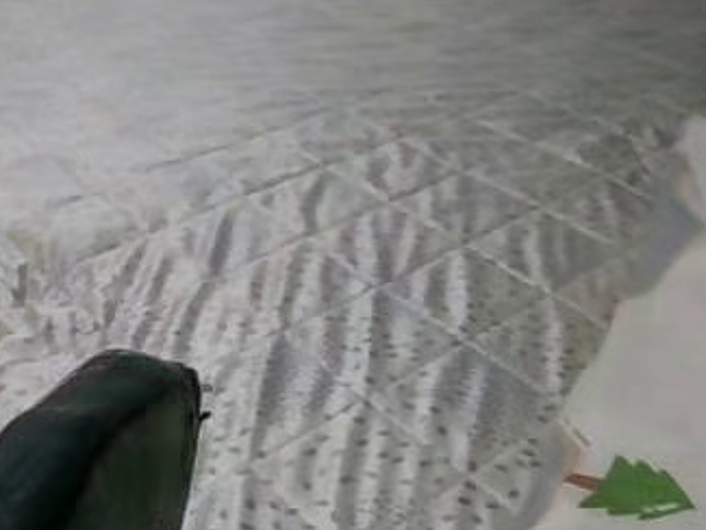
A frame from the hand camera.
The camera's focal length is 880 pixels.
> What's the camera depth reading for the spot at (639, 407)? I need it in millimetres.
420 mm
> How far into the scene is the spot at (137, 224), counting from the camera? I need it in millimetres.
796 mm
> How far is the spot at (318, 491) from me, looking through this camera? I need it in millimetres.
544 mm
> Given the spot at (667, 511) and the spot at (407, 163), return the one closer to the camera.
the spot at (667, 511)
